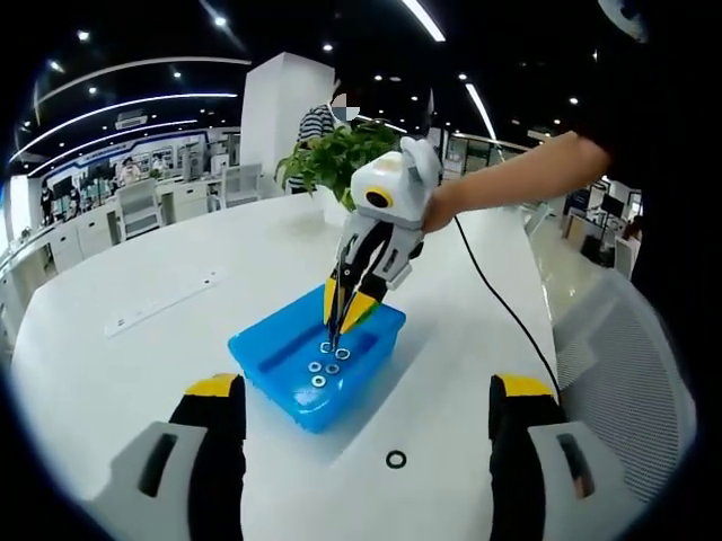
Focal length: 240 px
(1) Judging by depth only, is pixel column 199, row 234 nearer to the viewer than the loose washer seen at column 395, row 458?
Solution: nope
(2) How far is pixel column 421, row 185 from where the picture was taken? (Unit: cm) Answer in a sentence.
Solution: Pixel column 421, row 185 sits about 21.1 centimetres away.
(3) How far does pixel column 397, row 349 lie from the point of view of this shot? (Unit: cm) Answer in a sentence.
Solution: I'd say 29.4 centimetres.
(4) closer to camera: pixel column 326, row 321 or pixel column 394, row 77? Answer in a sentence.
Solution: Pixel column 326, row 321 is closer.
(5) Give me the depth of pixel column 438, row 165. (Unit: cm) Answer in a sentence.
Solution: The depth is 19.5 centimetres.
